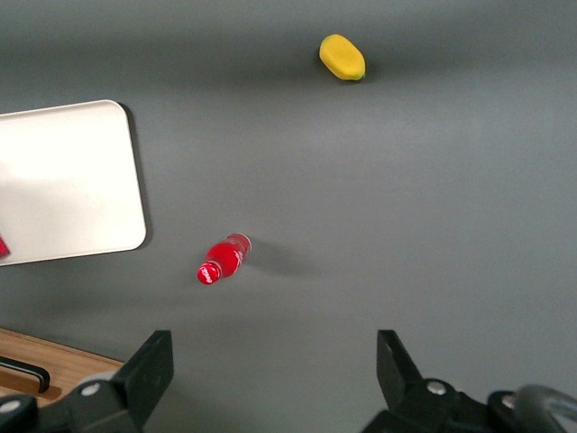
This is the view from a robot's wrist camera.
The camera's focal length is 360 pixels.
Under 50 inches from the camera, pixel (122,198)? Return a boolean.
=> True
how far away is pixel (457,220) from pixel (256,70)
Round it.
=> ~16 inches
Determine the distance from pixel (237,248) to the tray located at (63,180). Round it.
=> I get 14 inches.
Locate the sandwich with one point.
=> This photo doesn't show any sandwich.
